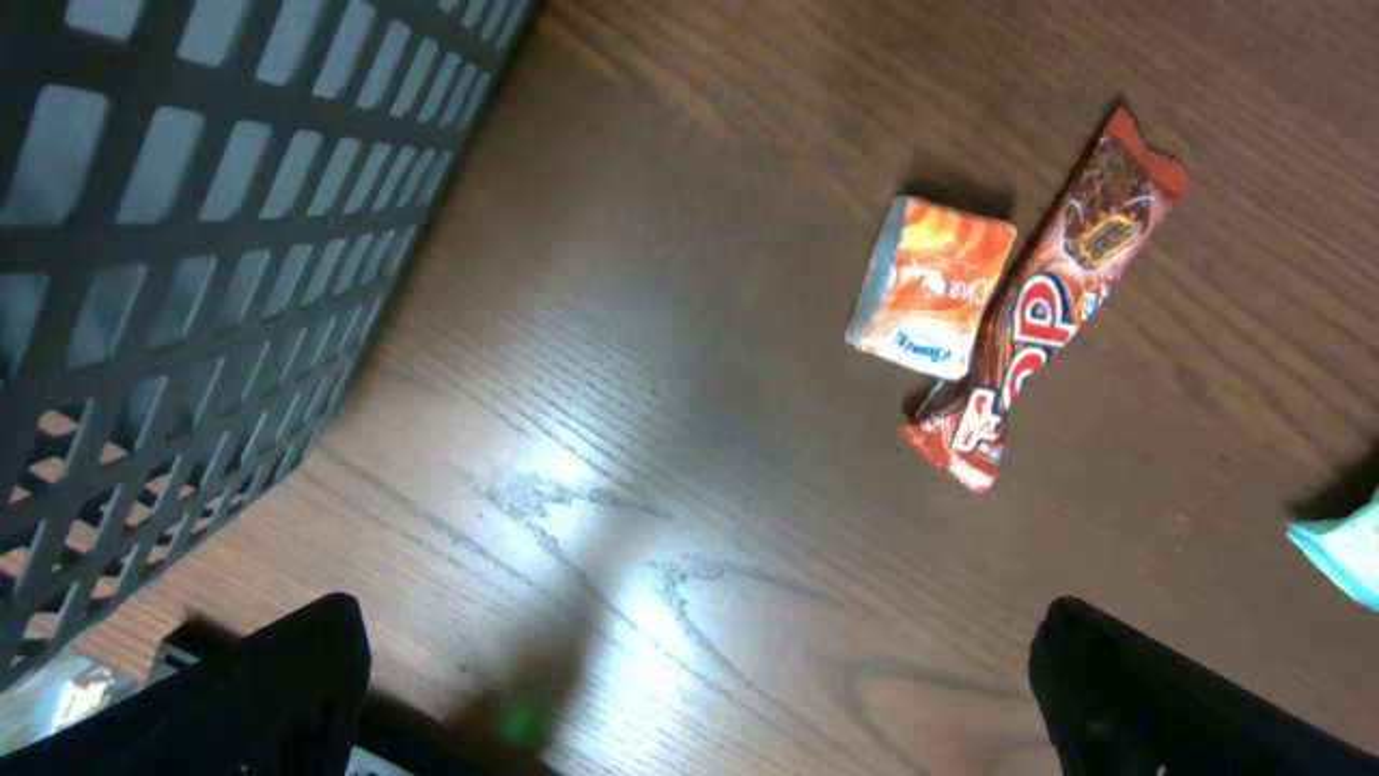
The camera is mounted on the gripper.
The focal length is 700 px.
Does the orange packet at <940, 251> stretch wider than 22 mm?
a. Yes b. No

a

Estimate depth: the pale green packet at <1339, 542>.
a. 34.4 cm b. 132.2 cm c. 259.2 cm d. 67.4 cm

a

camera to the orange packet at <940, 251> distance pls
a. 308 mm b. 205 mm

a

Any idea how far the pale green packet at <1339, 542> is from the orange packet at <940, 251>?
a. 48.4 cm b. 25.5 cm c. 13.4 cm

b

